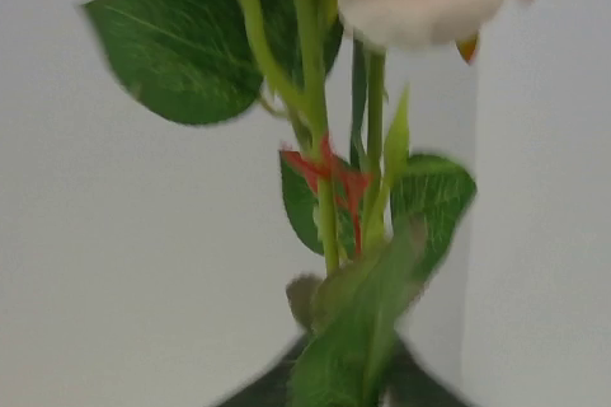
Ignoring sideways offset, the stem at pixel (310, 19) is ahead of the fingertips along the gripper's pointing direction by 2 cm.
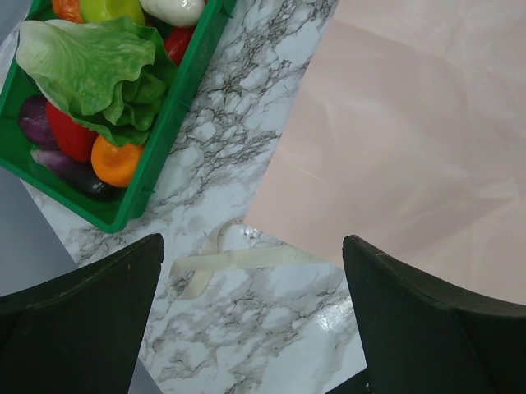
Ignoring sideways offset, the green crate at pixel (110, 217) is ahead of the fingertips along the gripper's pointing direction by 17 cm.
